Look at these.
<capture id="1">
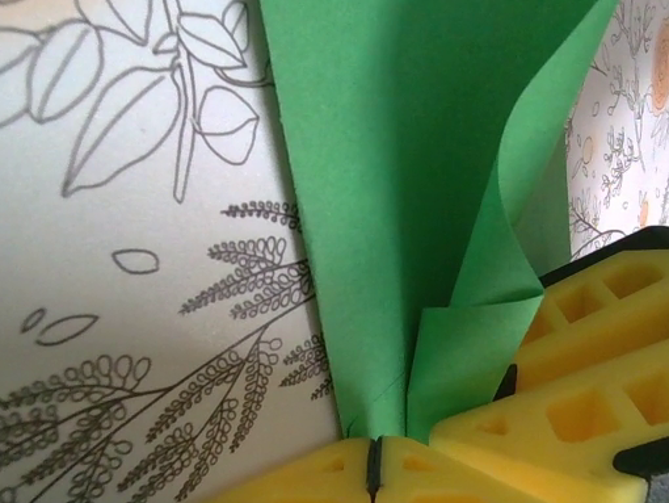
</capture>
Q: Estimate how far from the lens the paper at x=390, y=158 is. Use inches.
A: 3.3 inches.
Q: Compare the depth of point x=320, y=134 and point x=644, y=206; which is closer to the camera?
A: Point x=320, y=134.
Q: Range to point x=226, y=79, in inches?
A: 2.6 inches.
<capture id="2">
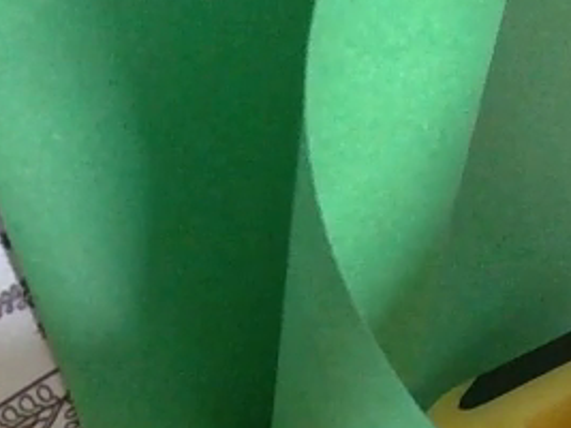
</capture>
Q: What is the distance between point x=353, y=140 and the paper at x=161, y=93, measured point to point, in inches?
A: 0.8 inches.
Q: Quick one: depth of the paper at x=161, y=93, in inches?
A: 3.0 inches.
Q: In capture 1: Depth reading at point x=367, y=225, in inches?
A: 3.3 inches.
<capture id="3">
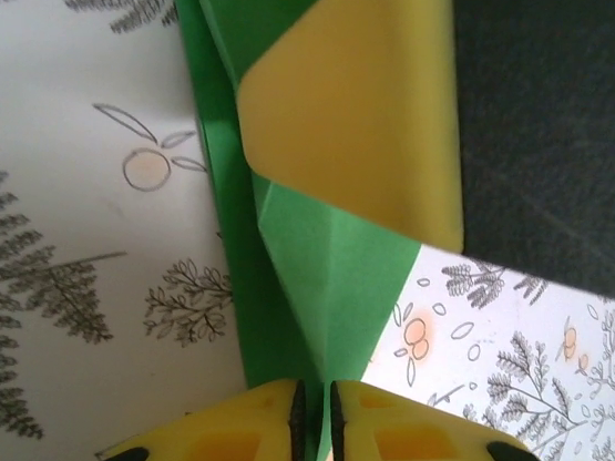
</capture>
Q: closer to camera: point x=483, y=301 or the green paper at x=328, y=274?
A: The green paper at x=328, y=274.
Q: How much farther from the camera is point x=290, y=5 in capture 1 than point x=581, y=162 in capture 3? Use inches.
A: 1.1 inches.
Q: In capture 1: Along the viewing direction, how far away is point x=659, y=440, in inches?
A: 2.8 inches.
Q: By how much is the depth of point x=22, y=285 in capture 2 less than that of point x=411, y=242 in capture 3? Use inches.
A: 1.9 inches.
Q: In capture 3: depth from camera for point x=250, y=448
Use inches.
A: 2.7 inches.
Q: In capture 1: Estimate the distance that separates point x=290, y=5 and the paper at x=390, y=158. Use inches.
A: 1.0 inches.
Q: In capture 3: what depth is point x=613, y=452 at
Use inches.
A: 8.7 inches.
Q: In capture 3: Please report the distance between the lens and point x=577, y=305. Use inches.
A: 7.3 inches.
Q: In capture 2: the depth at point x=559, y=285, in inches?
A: 4.8 inches.
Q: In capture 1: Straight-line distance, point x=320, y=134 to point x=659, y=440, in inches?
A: 2.6 inches.
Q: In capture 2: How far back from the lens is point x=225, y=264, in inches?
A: 3.3 inches.
